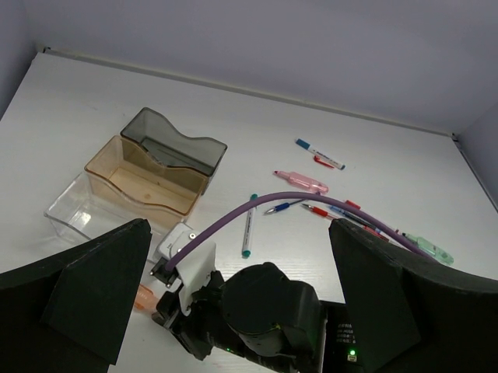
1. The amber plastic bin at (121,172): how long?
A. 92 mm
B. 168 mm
B
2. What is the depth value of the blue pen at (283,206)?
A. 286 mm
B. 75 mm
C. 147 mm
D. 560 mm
D
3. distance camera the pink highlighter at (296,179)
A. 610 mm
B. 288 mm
A
